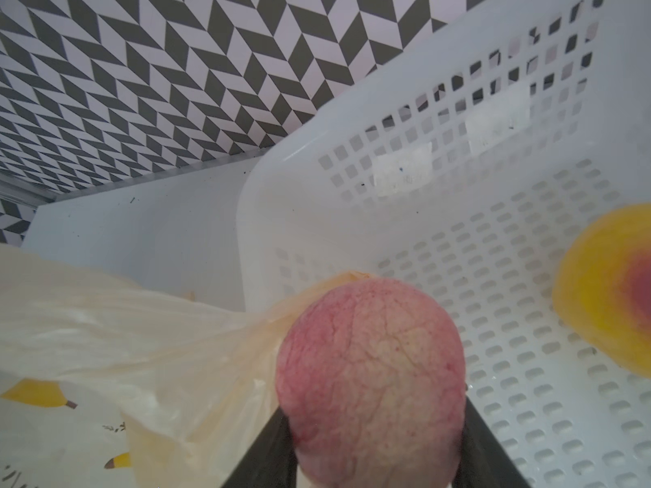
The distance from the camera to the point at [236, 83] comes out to 0.27m.
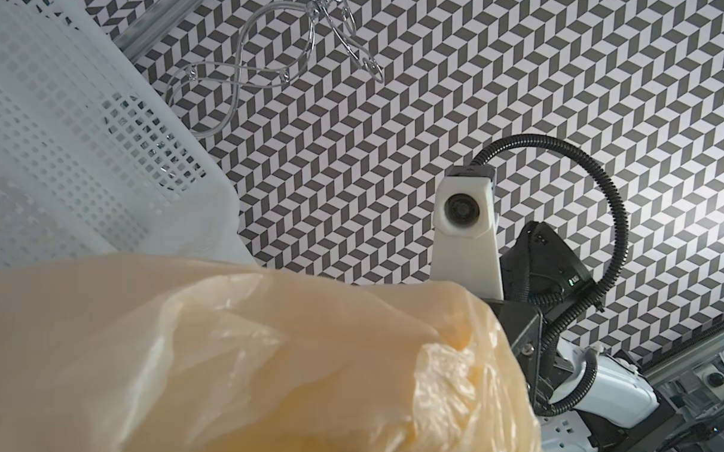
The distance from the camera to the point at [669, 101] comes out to 0.70m.
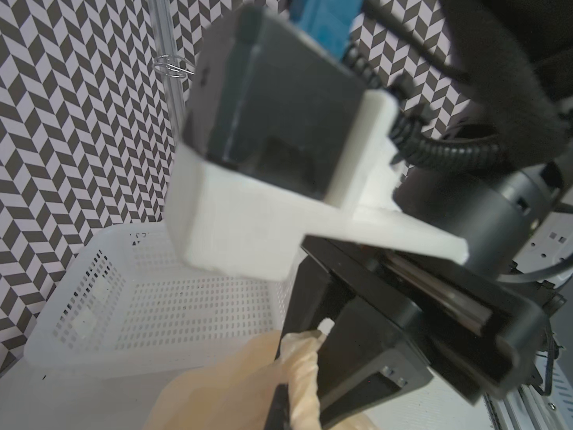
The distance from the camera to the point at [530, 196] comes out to 0.11m.
